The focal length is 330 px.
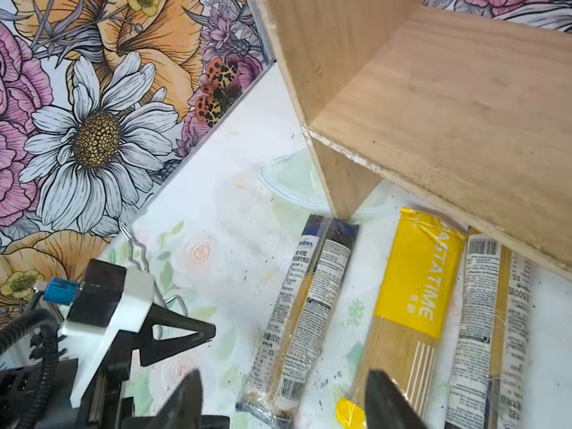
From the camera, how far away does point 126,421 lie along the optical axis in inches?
9.84

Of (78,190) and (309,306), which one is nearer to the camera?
(309,306)

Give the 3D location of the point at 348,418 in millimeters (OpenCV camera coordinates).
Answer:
(70, 213, 379)

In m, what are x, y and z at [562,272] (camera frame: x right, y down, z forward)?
(0.180, 0.035, 0.217)

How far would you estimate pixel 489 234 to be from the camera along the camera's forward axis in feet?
0.804

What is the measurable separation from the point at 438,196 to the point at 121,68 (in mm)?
583

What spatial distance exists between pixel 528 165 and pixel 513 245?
6.2 centimetres

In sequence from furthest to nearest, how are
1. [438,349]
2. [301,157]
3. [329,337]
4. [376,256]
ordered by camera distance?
[301,157] → [376,256] → [329,337] → [438,349]

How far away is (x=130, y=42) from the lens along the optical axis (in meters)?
0.584

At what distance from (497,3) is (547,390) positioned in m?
0.458

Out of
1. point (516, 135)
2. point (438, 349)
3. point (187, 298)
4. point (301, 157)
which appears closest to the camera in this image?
point (516, 135)

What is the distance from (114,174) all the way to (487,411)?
690 millimetres

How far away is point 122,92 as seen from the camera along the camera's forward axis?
1.998ft

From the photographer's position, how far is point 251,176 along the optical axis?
62.3cm

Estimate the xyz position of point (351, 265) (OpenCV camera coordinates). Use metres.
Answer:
(0.094, 0.069, 0.483)

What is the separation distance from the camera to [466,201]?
25.3 centimetres

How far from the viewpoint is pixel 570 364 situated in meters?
0.359

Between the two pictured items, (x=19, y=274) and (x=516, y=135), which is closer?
(x=516, y=135)

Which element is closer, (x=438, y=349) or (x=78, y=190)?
(x=438, y=349)

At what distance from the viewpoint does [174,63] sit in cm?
65.9

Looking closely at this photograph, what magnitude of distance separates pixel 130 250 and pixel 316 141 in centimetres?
44.6

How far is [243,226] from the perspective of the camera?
22.65 inches

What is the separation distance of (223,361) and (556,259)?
406 mm
